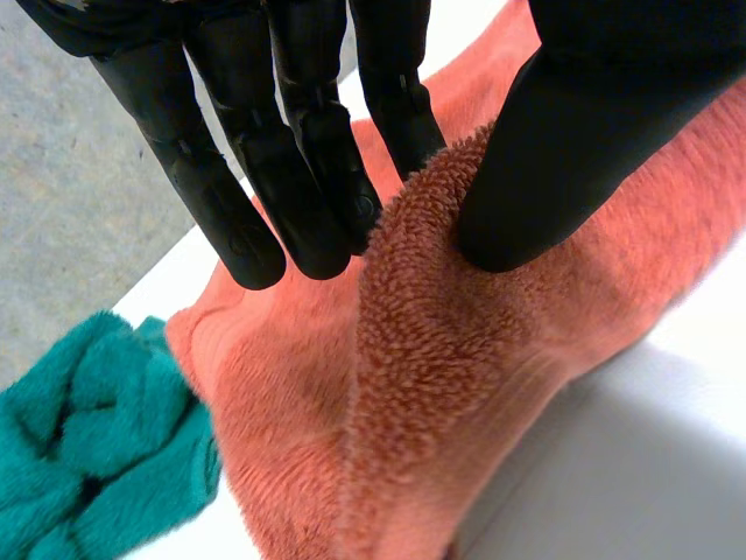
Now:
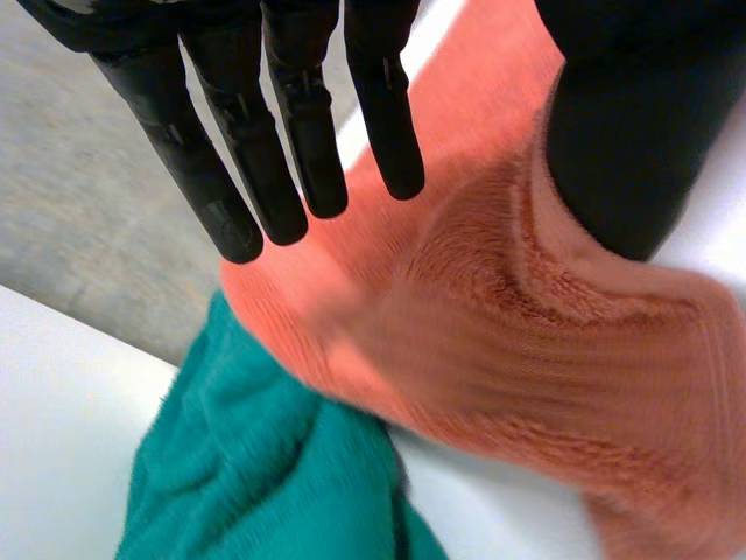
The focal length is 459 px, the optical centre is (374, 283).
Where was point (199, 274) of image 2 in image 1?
[28, 341]
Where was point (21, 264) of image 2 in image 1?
out of view
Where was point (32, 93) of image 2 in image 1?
out of view
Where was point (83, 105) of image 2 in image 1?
out of view
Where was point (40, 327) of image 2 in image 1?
out of view
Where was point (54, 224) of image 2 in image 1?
out of view
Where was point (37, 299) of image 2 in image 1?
out of view
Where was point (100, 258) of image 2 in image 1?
out of view
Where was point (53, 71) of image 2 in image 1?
out of view
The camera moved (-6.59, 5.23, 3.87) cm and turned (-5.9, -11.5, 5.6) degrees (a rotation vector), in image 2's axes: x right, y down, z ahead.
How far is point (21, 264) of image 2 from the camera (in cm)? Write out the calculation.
Match in image 1: out of view, so can't triangulate
Depth by eye ≈ 47.6 cm
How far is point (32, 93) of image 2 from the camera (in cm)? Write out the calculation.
Match in image 1: out of view, so can't triangulate
Depth by eye ≈ 43.1 cm
